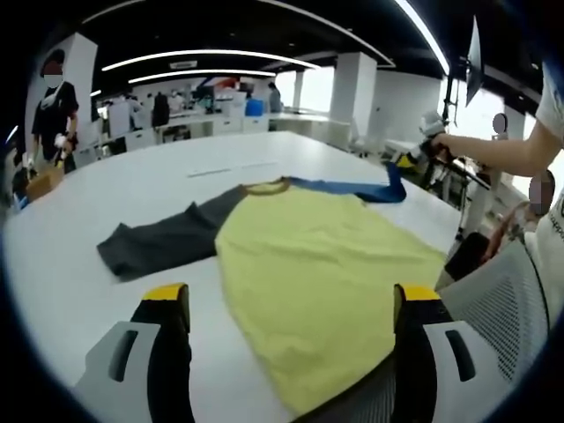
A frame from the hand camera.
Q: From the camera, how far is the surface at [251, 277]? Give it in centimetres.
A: 22.9
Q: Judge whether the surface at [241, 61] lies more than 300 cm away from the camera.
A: Yes.
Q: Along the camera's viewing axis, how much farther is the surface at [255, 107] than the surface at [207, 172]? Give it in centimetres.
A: 180.9
